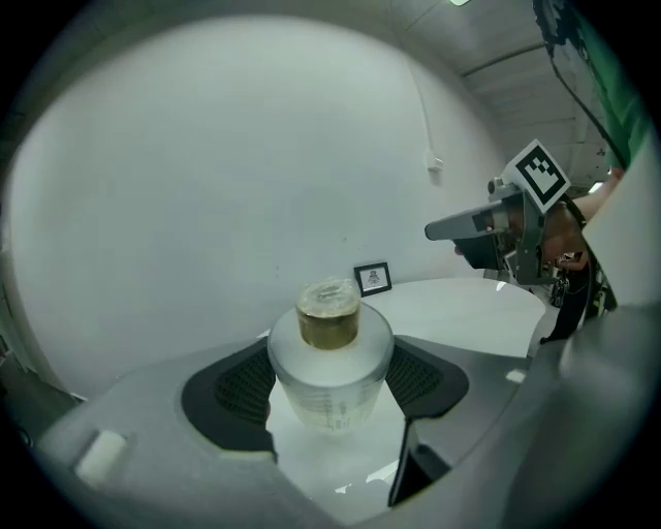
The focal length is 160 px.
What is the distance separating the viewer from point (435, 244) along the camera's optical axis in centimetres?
72.9

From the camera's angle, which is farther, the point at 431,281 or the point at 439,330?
the point at 431,281

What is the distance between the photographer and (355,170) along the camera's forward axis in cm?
51.9

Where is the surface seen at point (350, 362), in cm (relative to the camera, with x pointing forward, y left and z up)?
(6.3, -0.9, -4.5)

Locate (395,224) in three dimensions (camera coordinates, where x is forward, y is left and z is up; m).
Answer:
(0.617, -0.269, 0.158)

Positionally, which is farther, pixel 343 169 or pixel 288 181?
pixel 343 169

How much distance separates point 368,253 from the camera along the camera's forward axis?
59.5 cm

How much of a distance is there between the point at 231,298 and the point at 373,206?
597mm

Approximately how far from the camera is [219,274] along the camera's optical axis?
0.42 m

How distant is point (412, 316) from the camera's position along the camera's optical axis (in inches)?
17.11

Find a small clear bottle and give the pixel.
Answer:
(332, 355)

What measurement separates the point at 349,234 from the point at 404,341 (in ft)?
1.65

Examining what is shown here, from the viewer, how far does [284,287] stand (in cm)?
50.3

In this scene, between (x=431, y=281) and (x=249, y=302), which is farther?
(x=431, y=281)

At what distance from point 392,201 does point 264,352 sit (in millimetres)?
671

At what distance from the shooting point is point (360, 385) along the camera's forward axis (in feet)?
0.19

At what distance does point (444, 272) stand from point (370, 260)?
1.812ft

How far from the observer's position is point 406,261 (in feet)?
2.20
